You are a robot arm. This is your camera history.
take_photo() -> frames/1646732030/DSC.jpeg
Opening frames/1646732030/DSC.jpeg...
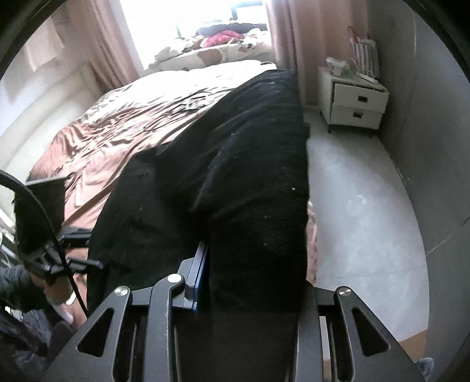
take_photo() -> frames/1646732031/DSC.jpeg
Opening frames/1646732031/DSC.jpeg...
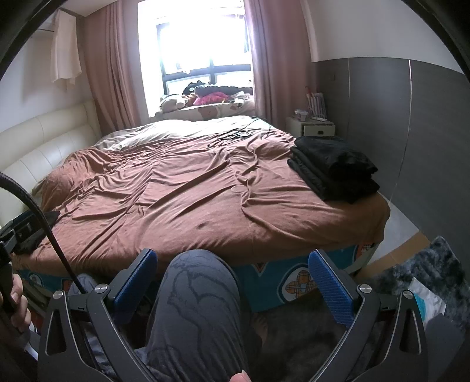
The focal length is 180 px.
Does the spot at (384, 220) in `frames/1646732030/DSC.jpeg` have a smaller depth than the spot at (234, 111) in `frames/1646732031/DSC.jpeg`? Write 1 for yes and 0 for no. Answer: 1
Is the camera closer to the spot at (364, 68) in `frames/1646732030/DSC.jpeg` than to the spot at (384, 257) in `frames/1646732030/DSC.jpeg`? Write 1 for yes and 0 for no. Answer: 0
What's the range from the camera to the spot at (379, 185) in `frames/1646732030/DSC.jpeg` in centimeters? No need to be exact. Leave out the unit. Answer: 73
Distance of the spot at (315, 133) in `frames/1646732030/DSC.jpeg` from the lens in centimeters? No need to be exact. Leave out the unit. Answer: 103
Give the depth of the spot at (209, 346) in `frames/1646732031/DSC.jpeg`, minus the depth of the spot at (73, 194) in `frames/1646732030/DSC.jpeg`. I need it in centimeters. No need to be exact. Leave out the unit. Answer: -23
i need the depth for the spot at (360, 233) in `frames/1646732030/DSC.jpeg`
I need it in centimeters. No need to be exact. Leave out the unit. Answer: 62
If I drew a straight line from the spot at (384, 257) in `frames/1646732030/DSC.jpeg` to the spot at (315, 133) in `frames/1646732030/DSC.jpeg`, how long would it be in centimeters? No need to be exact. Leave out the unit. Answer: 82
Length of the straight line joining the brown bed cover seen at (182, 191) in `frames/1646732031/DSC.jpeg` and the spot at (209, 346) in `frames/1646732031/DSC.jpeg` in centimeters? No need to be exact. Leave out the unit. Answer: 46
